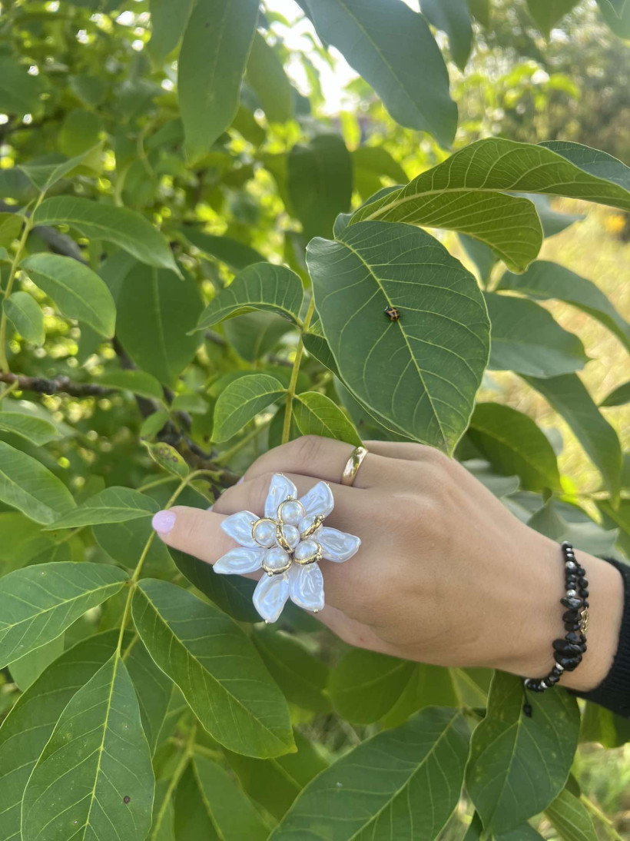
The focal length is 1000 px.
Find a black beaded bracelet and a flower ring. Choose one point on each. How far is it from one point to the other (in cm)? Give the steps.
Black beaded bracelet: at (572, 626), depth ≈ 40.2 cm
Flower ring: at (286, 547), depth ≈ 35.4 cm
Gap across the image ≈ 12.0 cm
Depth gap = 40.2 - 35.4 = 4.8 cm
Distance = √(gap across the image² + depth gap²) = √(12.0² + 4.8²) = 12.9 cm
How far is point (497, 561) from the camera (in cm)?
37.7
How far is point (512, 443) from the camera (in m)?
0.516
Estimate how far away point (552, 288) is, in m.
0.501
